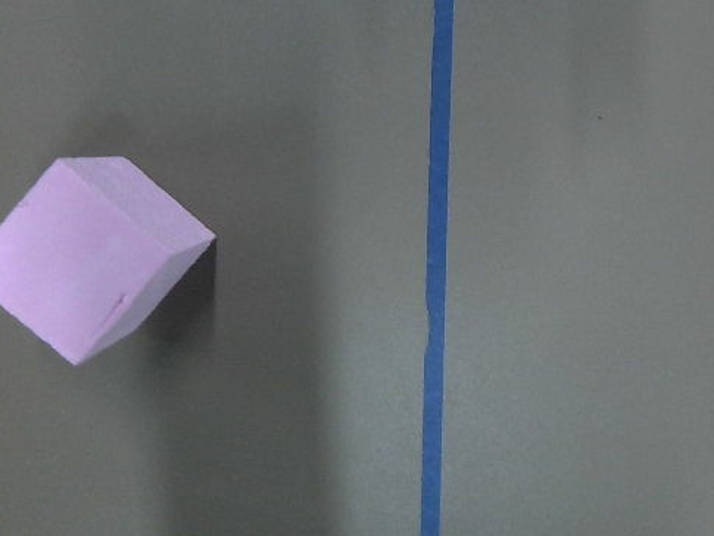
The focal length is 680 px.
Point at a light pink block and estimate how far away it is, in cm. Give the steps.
Pixel: (97, 242)
Edges: (25, 325), (151, 180)
Apparent size = √((151 − 25)² + (325 − 180)²) = 192 px
True size ≈ 8.2 cm
Distance = focal length × true size ÷ apparent size = 680 × 8.2 ÷ 192 = 29.0 cm
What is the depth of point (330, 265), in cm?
34.2
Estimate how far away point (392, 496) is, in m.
0.352
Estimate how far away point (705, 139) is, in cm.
34.7
